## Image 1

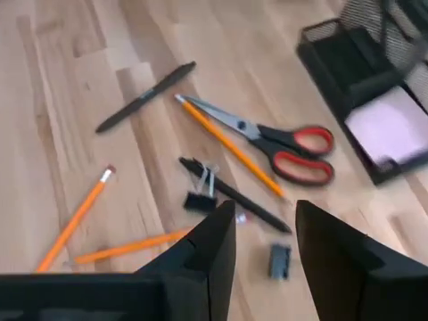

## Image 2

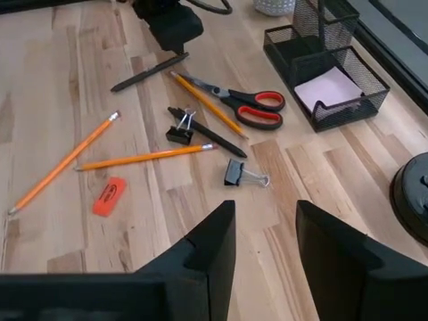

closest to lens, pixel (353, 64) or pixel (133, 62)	pixel (353, 64)
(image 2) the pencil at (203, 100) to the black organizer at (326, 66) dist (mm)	197
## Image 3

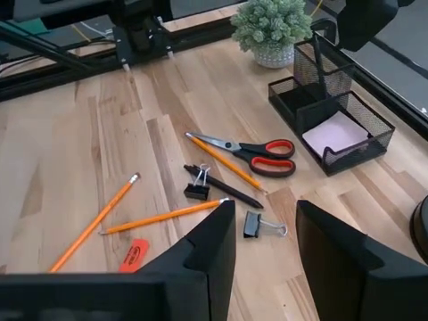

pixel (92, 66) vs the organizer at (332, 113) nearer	organizer at (332, 113)
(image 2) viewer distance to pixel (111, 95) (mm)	466
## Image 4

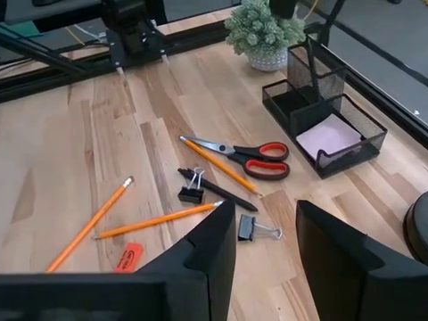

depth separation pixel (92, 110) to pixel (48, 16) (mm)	254
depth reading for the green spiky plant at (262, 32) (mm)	523
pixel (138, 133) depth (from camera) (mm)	537
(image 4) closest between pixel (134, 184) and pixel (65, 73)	pixel (134, 184)
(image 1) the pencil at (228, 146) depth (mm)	323
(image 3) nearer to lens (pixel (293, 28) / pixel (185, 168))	pixel (185, 168)
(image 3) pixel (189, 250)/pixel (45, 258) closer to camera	pixel (189, 250)
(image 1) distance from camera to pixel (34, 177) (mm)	332
